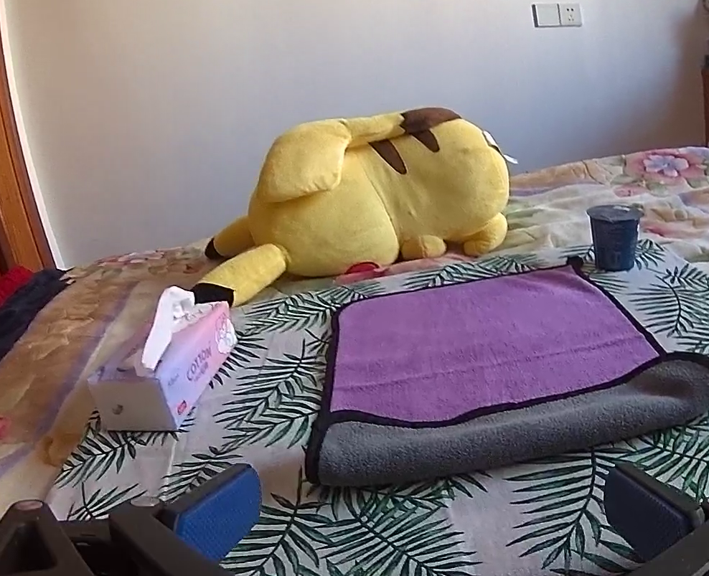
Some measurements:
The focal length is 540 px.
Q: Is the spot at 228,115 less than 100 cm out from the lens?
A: no
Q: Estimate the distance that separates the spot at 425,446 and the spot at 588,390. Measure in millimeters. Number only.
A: 136
